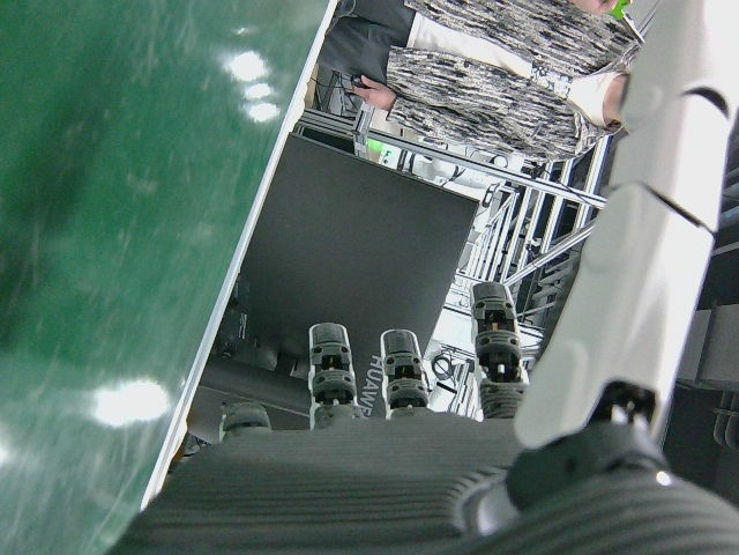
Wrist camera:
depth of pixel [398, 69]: 1499 mm.
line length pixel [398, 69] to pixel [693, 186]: 1528 mm.
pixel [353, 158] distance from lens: 538 mm.
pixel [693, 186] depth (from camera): 84 mm.
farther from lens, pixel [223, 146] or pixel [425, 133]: Pixel [425, 133].
